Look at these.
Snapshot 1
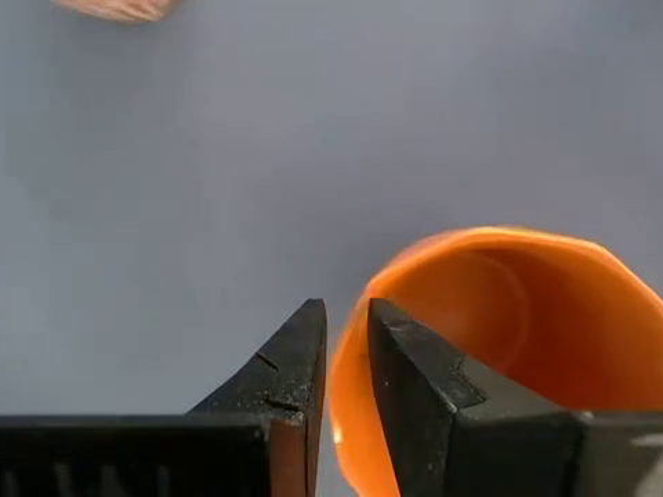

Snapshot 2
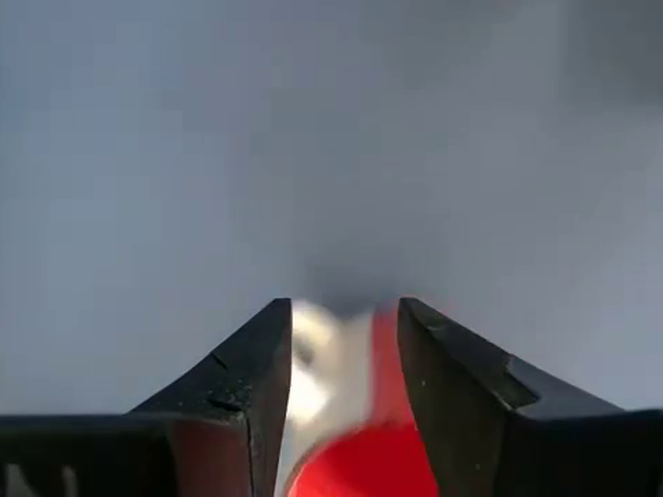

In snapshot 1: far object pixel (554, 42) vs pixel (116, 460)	Pixel (554, 42)
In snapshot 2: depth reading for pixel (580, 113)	21.9 cm
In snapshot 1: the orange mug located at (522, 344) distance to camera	17.3 cm
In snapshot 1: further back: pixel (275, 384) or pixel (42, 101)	Pixel (42, 101)
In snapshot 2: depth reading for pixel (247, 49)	20.9 cm
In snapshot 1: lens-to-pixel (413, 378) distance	7.6 cm
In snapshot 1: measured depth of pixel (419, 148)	19.8 cm
